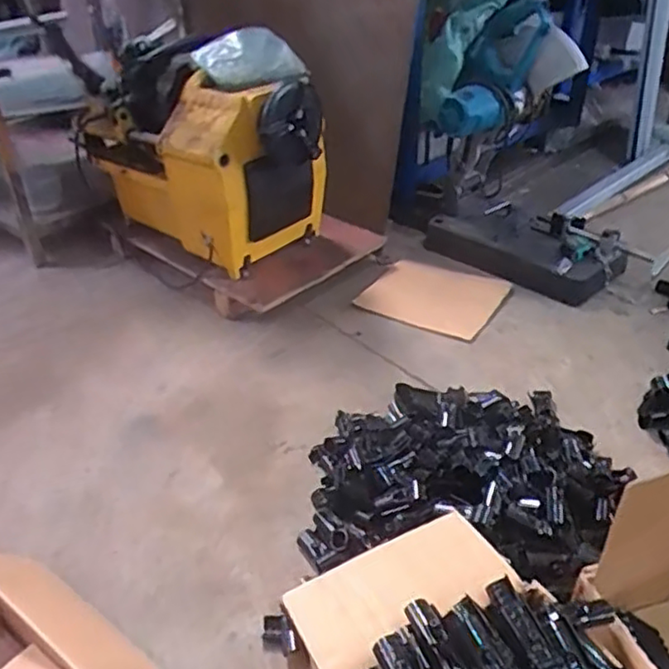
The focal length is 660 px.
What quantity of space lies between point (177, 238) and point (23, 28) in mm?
748

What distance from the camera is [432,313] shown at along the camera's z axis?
1.484 m

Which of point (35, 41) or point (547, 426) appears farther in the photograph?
point (35, 41)

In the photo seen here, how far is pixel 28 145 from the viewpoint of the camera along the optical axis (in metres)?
1.913

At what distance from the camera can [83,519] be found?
40.46 inches

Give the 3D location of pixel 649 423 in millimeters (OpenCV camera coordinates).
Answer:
(552, 156, 1153)

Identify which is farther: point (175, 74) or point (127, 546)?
point (175, 74)

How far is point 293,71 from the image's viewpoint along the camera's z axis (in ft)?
4.489

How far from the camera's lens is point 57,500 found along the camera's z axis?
3.495ft

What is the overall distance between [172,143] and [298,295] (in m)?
0.422

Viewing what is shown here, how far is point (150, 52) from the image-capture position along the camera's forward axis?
149.1 centimetres

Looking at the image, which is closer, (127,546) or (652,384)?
(127,546)

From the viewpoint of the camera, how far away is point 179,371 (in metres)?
1.303

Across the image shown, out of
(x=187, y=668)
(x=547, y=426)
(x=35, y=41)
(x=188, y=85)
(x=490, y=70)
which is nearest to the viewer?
(x=187, y=668)

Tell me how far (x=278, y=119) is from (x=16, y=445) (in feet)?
2.564

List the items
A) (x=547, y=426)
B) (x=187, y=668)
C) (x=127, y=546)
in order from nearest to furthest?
(x=187, y=668)
(x=127, y=546)
(x=547, y=426)

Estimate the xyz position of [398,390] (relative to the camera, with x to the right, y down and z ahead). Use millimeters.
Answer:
(121, 105, 1240)

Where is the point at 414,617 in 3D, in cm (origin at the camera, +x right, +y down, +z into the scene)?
(8.6, 30.5, 71.0)

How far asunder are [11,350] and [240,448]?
565 mm

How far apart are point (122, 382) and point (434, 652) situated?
806mm

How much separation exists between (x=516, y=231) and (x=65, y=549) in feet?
4.020

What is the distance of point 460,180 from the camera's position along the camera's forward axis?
1.684 metres

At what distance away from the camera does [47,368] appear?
128.8cm
